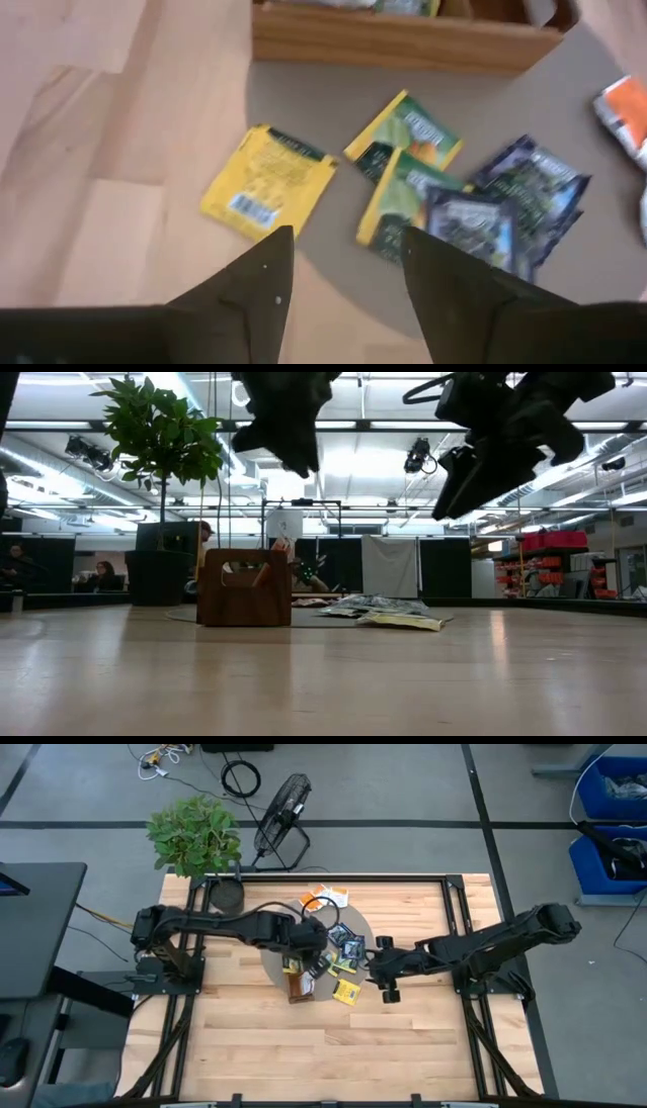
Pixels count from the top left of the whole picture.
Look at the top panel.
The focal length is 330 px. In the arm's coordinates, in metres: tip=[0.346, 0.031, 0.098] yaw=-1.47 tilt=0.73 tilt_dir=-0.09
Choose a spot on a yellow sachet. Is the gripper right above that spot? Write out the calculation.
Yellow sachet: at (269, 181)
Going straight down, the gripper lands at: (308, 271)
Error right in the image ≈ -0.027 m
Error up in the image ≈ 0.056 m
Image right, in the arm's axes = (cos(yaw), sin(yaw)) = (cos(-1.47), sin(-1.47)) = (0.101, -0.995)
Image up, in the arm's axes = (-sin(yaw), cos(yaw)) = (0.995, 0.101)
Move = error right * image right + error up * image up = -0.027 * (0.101, -0.995) + 0.056 * (0.995, 0.101) = (0.053, 0.033) m
Target = tip + move = (0.346, 0.031) + (0.053, 0.033) = (0.399, 0.064) m
Length of the move = sqrt(0.053^2 + 0.033^2) = 0.062 m
Lined up (within 0.02 m)? 0.062 >= 0.02, so no
